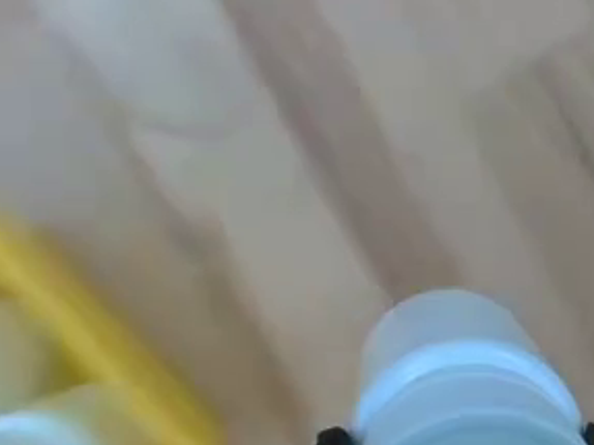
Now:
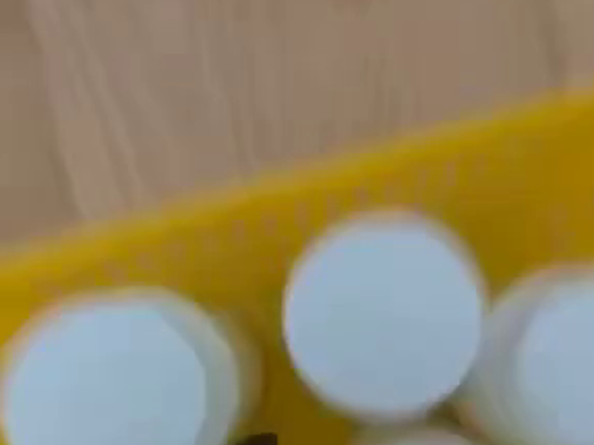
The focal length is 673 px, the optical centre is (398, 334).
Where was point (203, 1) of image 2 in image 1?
out of view
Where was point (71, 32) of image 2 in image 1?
out of view
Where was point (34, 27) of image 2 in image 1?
out of view
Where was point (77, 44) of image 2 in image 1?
out of view
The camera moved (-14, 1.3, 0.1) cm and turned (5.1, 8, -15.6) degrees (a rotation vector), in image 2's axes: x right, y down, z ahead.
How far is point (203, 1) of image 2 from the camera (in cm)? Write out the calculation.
In image 1: out of view, so can't triangulate
Depth ≈ 18.2 cm
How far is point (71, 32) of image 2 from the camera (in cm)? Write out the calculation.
In image 1: out of view, so can't triangulate
Depth ≈ 17.9 cm
